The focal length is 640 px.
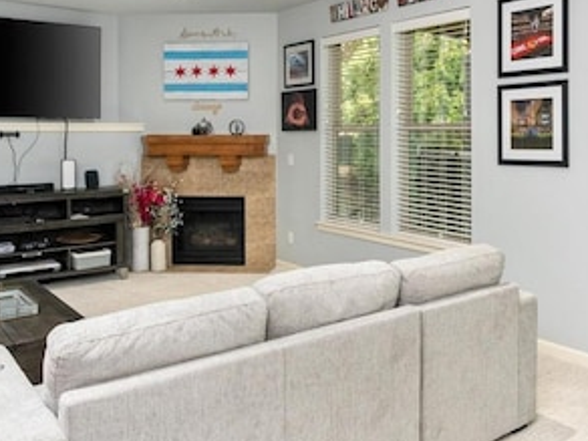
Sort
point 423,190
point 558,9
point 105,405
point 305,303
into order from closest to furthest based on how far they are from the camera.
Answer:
point 105,405 → point 305,303 → point 558,9 → point 423,190

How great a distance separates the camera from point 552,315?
380 centimetres

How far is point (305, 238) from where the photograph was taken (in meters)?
6.30

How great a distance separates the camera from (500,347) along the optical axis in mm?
2705

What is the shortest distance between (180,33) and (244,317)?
511cm

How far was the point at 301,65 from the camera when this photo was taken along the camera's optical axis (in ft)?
19.9

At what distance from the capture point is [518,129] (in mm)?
3855

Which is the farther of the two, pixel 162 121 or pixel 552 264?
pixel 162 121

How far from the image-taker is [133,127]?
6.74 meters

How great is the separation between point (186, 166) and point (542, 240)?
3.95 metres

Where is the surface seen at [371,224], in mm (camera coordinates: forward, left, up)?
(5440, -676, -27)

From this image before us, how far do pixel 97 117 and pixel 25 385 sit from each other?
489cm

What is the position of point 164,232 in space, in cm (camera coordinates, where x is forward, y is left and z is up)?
(677, 124, -9)

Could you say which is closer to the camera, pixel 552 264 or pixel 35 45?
pixel 552 264

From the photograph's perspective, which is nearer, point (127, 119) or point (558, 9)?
point (558, 9)

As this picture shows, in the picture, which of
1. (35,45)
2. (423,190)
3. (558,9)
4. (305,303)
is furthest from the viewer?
(35,45)

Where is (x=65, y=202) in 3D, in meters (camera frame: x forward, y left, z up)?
(6.43, 2.06, 0.21)

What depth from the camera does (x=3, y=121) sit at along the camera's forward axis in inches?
250

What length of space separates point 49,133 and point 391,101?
11.2 ft

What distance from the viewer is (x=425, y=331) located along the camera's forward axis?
245cm

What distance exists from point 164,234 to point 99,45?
1972mm

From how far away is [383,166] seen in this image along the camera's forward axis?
516 centimetres

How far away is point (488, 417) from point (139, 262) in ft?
15.3
